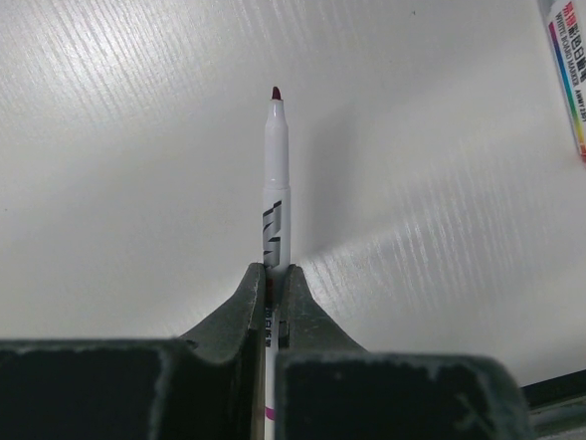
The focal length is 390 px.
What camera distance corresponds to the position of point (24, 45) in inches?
6.45

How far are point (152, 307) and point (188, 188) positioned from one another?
65 mm

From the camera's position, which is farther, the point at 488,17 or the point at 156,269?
the point at 156,269

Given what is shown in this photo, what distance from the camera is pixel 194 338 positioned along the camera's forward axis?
7.9cm

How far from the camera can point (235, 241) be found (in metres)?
0.184

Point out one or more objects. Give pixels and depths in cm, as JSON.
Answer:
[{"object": "whitish pen", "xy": [277, 184], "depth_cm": 13.4}]

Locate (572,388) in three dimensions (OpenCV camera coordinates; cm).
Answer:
(15.0, 9.1, 20.4)

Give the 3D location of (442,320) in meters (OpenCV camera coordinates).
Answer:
(0.075, 0.050, 0.193)

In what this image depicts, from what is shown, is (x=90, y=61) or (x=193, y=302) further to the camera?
(x=193, y=302)

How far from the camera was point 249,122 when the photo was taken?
6.66 inches

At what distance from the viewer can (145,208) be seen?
18.1cm

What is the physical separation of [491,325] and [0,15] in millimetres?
261

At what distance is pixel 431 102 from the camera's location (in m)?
0.164

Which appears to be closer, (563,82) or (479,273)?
(563,82)

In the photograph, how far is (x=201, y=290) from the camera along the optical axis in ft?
0.628

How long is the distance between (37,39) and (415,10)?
156 mm

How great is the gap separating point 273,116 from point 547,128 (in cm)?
12.2

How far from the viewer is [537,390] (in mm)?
204
